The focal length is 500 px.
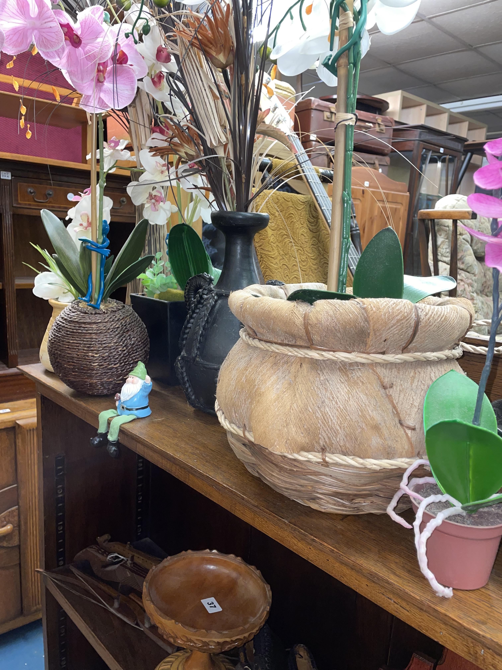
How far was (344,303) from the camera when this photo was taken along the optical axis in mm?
396

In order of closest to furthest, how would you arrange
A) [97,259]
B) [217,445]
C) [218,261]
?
1. [217,445]
2. [97,259]
3. [218,261]

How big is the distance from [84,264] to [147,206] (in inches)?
6.0

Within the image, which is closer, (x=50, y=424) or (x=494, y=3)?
(x=50, y=424)

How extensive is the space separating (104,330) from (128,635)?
58cm

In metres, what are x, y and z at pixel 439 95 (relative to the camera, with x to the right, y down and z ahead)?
(2.20, -2.80, 5.86)

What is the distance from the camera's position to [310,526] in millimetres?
447

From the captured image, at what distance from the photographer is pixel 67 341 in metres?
0.77

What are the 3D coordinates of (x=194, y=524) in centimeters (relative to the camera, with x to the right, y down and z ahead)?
(-13, 45, 120)

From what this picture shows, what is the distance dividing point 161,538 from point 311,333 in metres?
1.07

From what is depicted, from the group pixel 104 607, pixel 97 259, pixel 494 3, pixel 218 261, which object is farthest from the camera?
pixel 494 3

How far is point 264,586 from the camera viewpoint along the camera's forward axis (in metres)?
0.80

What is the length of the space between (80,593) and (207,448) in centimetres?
59

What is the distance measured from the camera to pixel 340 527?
450 mm

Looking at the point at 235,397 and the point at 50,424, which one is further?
the point at 50,424

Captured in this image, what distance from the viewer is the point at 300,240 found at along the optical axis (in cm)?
147

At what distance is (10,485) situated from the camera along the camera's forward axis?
142 cm

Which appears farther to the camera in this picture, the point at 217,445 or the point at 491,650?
the point at 217,445

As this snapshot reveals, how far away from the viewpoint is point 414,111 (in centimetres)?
457

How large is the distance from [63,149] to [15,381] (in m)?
1.13

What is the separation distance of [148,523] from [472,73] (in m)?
5.44

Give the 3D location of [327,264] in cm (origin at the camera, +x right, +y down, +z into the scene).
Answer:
(22, -20, 144)

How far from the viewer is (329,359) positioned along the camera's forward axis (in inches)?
16.4
